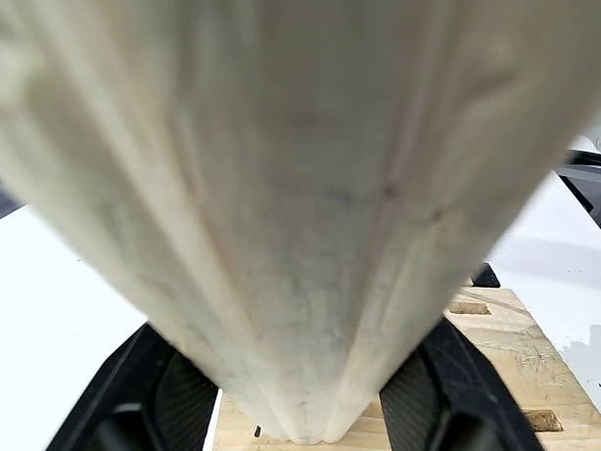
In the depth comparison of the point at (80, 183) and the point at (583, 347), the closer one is the point at (80, 183).
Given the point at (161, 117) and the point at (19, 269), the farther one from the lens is the point at (19, 269).
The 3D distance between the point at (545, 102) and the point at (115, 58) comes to 6.0 centimeters.
